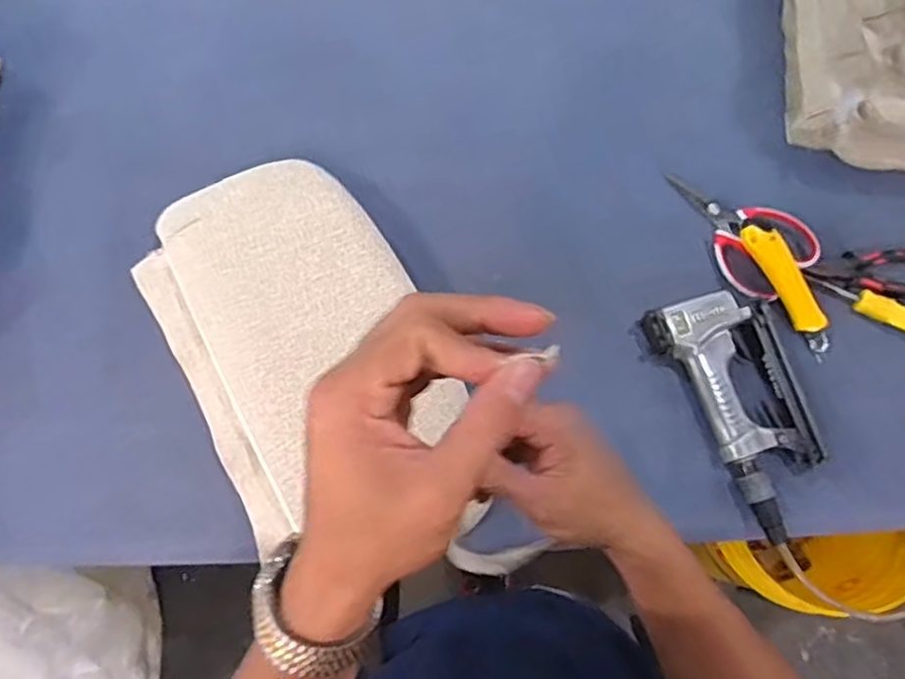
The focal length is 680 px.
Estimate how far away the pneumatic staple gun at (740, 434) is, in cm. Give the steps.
Endpoints: (644, 313), (789, 541)
Physical size ≈ 27.5 cm
Size in the image = √((789 − 644)² + (541 − 313)²) = 270 px
Distance from the camera = focal length × physical size ÷ size in the image = 680 × 27.5 ÷ 270 = 69.3 cm
